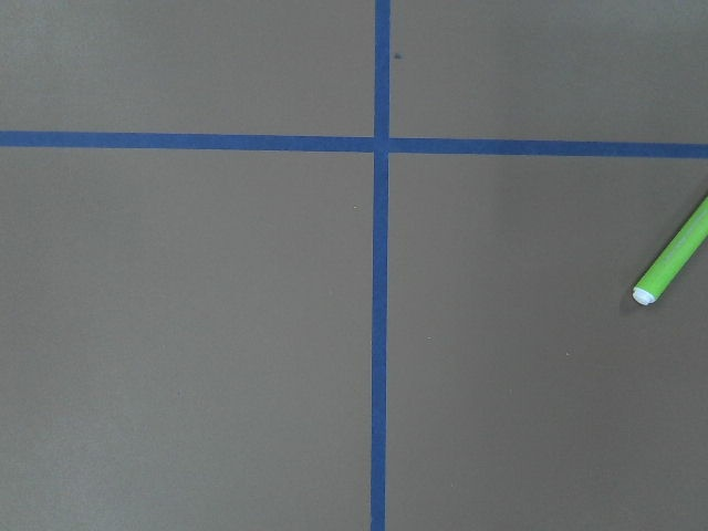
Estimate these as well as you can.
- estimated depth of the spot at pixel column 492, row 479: 36 cm
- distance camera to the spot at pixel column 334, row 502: 36 cm
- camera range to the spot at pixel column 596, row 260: 36 cm
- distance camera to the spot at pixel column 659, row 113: 36 cm
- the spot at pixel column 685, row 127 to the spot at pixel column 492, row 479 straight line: 28 cm
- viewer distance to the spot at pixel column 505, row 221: 36 cm
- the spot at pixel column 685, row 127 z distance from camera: 36 cm
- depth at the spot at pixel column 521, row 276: 36 cm
